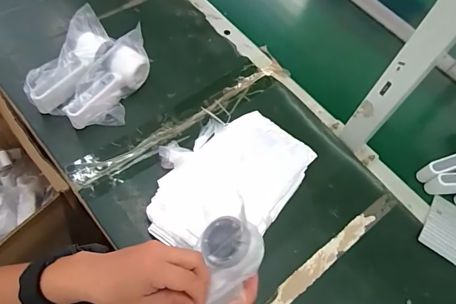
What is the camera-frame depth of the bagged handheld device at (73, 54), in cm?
56.6
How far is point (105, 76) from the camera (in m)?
0.539
